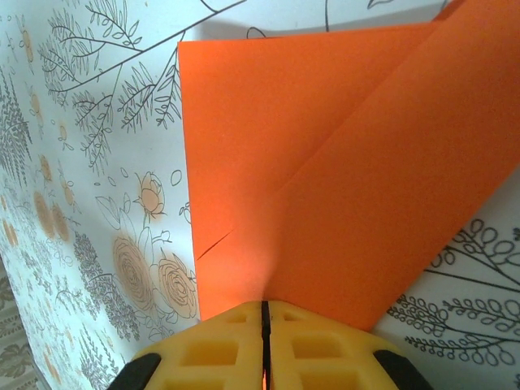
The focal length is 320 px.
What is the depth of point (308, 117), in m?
0.07
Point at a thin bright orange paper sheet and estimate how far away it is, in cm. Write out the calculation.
Position in the image: (344, 150)
Edges: (349, 32), (373, 324)
Span in pixels = √((373 - 349)² + (324 - 32)²) = 293 px
Physical span ≈ 6.2 cm
Distance from the camera = focal length × physical span / span in pixels = 320 × 6.2 / 293 = 6.8 cm
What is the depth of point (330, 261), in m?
0.07
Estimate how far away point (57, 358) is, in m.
0.39
